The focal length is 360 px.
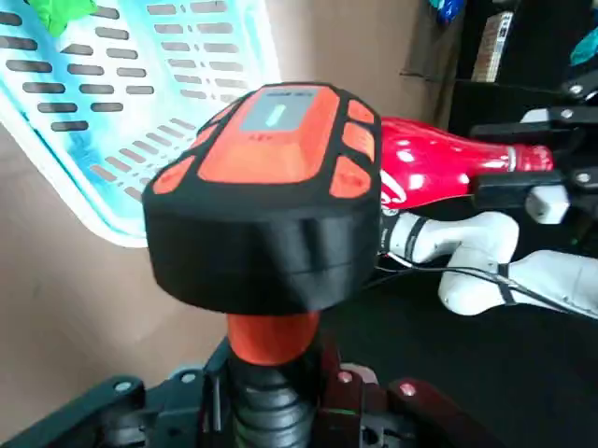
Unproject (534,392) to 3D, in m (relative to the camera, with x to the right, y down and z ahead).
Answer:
(0.409, 0.286, 0.627)

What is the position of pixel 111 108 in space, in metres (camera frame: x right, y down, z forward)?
(-0.225, -0.144, 0.430)

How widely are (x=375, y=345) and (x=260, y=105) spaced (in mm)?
701

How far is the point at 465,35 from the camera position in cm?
111.3

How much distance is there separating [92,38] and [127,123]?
96 millimetres

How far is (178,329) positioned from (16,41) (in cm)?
46.4

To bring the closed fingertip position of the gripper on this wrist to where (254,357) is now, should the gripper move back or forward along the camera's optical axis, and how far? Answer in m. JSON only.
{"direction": "back", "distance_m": 0.045}

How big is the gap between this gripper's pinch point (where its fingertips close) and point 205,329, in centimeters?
58.0

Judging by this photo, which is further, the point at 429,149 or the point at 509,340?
the point at 509,340

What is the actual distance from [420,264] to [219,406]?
2.551ft

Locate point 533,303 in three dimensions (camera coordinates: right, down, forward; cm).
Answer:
(44.1, 14.2, 68.2)

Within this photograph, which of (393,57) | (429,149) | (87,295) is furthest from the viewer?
(393,57)

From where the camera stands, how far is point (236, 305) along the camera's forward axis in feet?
0.28

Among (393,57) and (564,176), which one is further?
(393,57)

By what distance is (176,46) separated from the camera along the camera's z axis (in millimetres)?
416

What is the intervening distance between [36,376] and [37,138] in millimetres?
387

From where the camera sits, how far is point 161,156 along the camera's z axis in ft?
1.35

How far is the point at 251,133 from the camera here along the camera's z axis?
107mm

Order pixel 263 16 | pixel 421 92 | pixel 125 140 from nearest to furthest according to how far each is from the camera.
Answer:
1. pixel 263 16
2. pixel 125 140
3. pixel 421 92

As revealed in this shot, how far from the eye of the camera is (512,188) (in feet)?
0.75

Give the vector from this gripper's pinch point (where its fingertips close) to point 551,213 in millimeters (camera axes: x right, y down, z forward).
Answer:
(170, -61, 76)

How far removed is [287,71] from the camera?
636mm

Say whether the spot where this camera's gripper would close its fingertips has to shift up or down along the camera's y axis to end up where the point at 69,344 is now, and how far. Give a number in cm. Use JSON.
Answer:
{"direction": "down", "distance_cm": 10.8}

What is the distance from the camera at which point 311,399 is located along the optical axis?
12.2 cm

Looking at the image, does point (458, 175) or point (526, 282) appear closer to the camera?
point (458, 175)

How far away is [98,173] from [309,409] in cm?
37.8

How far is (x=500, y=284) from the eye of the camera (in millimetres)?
685
